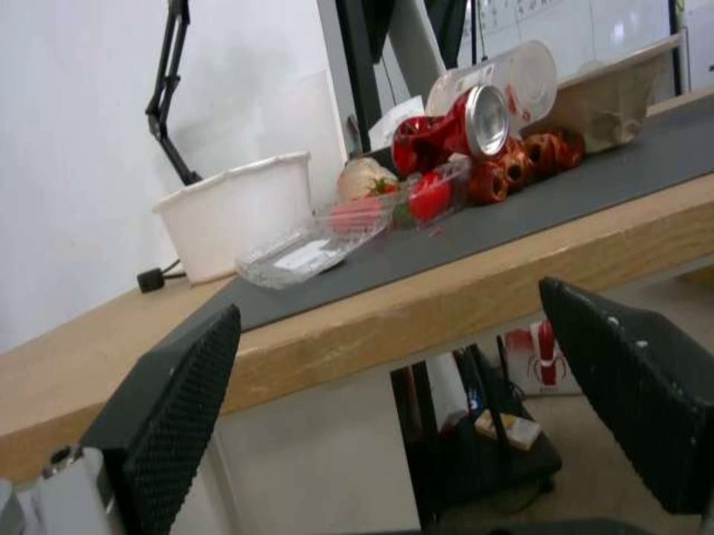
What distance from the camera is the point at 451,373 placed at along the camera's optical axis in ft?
3.954

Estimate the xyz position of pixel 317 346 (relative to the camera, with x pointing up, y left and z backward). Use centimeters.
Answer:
(-2.8, 2.2, -19.2)

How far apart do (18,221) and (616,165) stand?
1138 millimetres

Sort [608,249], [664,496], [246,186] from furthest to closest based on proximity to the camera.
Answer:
1. [246,186]
2. [608,249]
3. [664,496]

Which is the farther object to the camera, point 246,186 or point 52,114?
point 52,114

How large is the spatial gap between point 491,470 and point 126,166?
115.1cm

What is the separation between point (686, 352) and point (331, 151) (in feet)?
2.471

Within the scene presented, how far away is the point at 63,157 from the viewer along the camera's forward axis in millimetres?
812

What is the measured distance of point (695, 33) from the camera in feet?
8.134

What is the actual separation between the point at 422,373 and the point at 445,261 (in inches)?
34.85

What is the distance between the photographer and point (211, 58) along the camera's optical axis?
2.596 feet

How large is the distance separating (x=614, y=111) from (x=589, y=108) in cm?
2.4

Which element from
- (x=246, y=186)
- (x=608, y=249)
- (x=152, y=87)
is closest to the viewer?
(x=608, y=249)

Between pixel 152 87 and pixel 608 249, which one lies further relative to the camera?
pixel 152 87

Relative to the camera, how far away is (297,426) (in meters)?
0.938

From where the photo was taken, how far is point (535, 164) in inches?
13.96

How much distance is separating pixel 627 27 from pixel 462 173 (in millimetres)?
3033

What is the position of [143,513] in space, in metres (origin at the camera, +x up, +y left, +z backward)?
(-0.035, 0.042, -0.071)

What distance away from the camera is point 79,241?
0.842 metres

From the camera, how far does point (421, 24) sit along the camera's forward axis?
4.114 ft

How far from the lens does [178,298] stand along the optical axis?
1.494ft

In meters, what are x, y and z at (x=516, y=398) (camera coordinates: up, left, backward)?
(-0.340, -0.583, -1.351)

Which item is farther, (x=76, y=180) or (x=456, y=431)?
(x=456, y=431)
